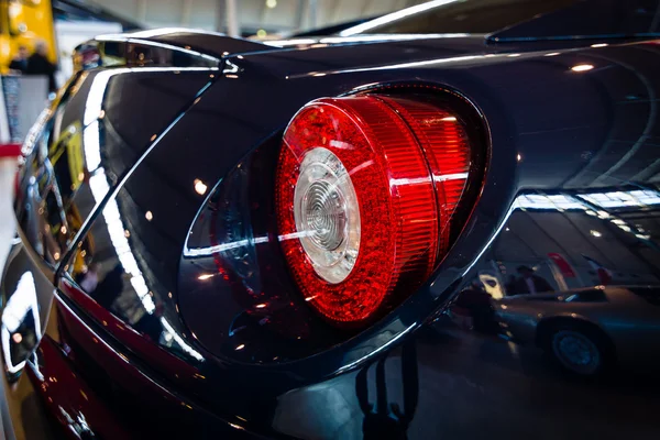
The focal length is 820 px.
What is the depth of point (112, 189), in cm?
76.4
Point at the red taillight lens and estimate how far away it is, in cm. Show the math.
Pixel: (366, 198)
Edge pixels: (329, 319), (402, 97)
Apparent size = √((402 - 329)² + (319 - 97)²) = 234 px
Physical size ≈ 17.3 cm
Distance from the camera = focal length · physical size / apparent size = 820 · 17.3 / 234 = 60.6 cm
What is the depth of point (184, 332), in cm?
66.3
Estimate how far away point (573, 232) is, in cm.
56.4
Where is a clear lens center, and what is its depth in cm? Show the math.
Pixel: (327, 215)
Edge pixels: (318, 147), (337, 282)
Apparent size = √((337 - 318)² + (282 - 147)²) = 136 px
Physical size ≈ 10.4 cm
Distance from the camera = focal length · physical size / apparent size = 820 · 10.4 / 136 = 62.7 cm
